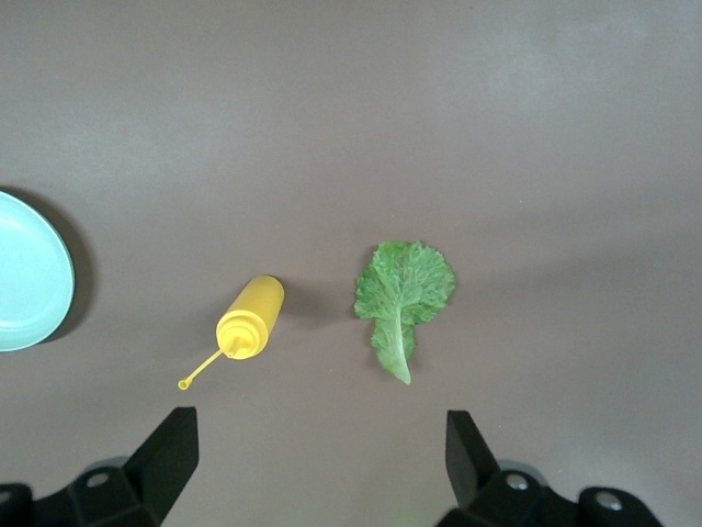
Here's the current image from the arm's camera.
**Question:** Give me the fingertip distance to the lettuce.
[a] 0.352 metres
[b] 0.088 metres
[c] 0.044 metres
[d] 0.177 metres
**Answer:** [a]

